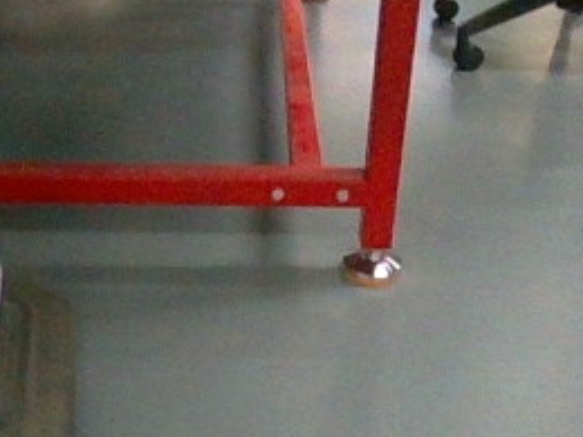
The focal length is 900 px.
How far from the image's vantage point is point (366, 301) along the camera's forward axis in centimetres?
116.0

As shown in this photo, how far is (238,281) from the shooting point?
3.911 ft

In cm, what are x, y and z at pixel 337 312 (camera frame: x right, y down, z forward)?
(5.6, 12.0, 113.7)

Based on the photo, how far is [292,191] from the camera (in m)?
1.14

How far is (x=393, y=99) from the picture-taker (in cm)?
107.9

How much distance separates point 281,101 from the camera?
1.75 m

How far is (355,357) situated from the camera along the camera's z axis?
1.06 meters

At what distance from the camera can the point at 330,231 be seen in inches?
51.91

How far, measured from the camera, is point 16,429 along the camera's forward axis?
0.89 metres

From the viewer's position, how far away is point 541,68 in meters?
1.97

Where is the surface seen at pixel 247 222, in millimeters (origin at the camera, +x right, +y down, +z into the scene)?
(-67, 8, 1331)

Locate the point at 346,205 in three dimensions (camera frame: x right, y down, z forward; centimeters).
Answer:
(6.7, -1.6, 115.0)
